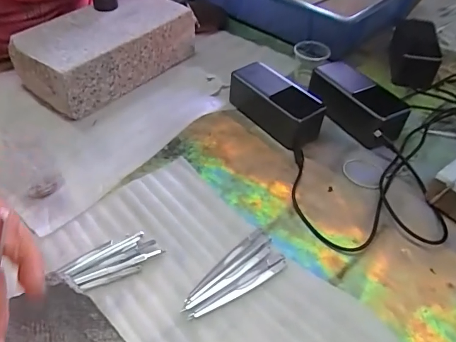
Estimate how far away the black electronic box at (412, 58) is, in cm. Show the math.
Edge pixels: (415, 19), (415, 88)
Real span ≈ 10.8 cm
Span in pixels = 88 - 19 = 69 px
Focal length ≈ 390 px
Depth = focal length · real span / span in pixels = 390 · 10.8 / 69 = 61.0 cm
